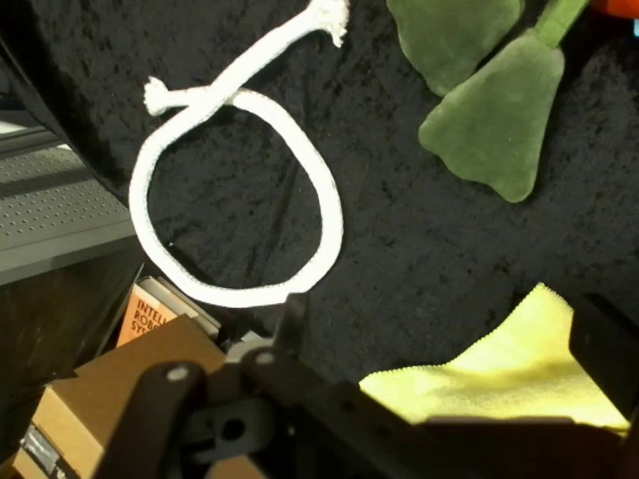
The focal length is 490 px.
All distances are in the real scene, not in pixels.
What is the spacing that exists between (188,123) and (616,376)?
0.30 m

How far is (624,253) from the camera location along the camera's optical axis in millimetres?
249

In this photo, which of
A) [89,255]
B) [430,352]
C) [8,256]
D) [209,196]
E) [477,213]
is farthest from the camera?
[89,255]

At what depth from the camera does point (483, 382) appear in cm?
27.6

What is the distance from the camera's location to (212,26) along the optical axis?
33.9 cm

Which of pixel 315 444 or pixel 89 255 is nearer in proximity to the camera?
pixel 315 444

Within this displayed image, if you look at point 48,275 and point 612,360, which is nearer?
point 612,360

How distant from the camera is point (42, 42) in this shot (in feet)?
1.37

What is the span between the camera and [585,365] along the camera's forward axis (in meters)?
0.15

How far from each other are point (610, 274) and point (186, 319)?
0.76 meters

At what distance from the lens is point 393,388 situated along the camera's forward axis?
298mm

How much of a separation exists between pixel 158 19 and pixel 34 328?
1180mm

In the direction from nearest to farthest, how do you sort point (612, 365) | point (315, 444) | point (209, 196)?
point (315, 444), point (612, 365), point (209, 196)

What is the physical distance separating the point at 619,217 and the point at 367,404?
0.22 m

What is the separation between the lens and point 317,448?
9.2 cm

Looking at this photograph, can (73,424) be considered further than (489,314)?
Yes

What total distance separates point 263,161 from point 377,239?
99mm

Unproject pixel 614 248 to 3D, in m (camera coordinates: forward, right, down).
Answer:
(0.251, 0.157, 0.005)

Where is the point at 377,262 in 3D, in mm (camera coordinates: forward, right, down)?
(320, 39, 15)

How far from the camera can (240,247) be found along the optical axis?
37.3 centimetres

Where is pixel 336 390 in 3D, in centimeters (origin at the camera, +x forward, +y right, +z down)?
(9.5, 0.3, 2.9)

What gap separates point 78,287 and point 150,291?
48.0cm

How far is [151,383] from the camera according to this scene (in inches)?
4.14
